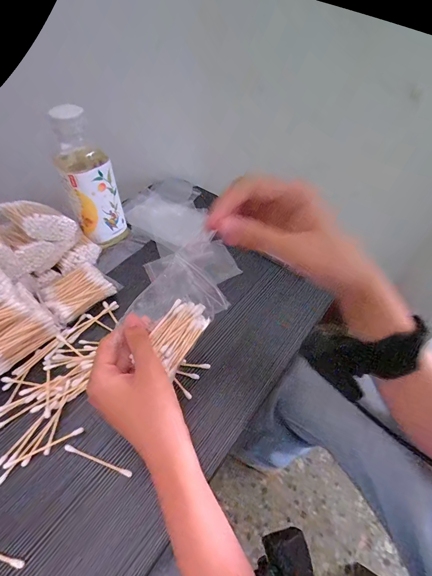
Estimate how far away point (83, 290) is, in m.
0.38
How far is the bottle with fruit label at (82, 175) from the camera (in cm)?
41.0
